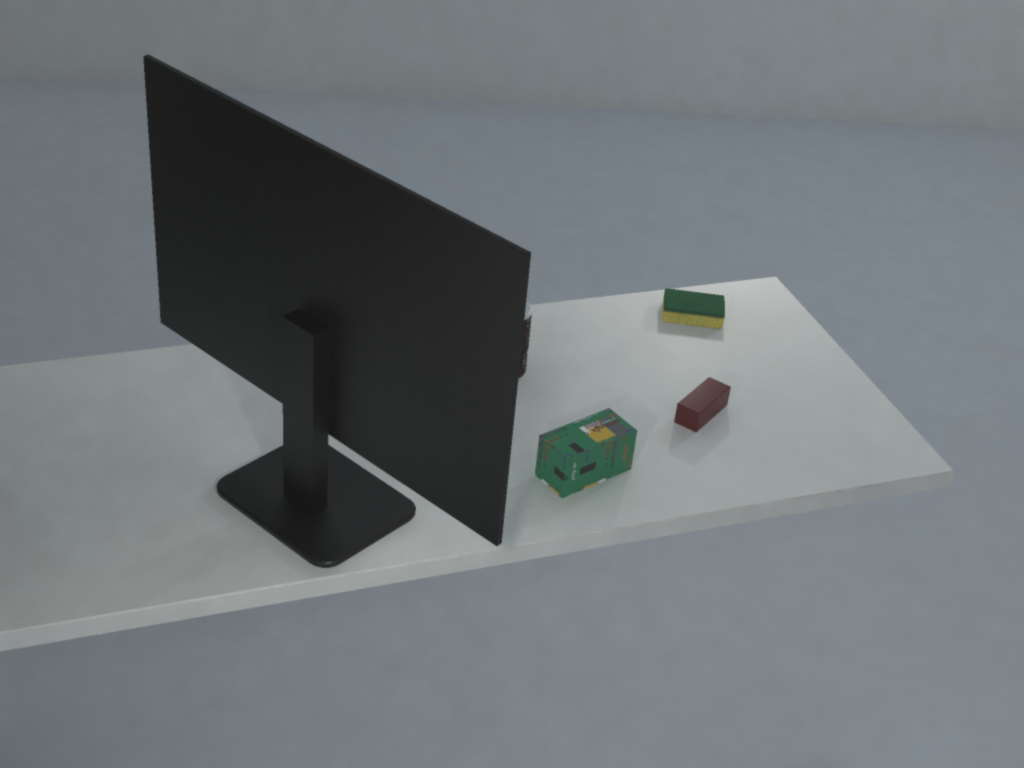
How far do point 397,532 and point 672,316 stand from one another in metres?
0.666

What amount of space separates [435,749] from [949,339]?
189.0 cm

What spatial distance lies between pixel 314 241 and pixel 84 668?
125.2 cm

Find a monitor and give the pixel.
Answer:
(336, 321)

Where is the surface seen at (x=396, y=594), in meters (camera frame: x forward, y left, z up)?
(2.807, 0.220, -0.400)

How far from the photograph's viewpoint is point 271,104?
14.905 feet

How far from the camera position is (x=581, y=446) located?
1915 mm

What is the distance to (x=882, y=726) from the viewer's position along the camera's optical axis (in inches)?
103.57

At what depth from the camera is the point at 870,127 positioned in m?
4.767

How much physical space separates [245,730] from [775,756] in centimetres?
91.1

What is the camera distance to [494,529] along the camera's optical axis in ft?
5.401

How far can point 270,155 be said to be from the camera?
166.0 centimetres

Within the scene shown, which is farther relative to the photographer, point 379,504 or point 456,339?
point 379,504

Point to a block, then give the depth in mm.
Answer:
(702,404), 2074 mm

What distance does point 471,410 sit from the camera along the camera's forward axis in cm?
159.2

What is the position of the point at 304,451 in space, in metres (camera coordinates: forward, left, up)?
(1.801, 0.253, -0.082)

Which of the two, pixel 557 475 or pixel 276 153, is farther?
pixel 557 475

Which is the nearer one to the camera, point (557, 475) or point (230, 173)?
point (230, 173)

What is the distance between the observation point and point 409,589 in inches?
111.08
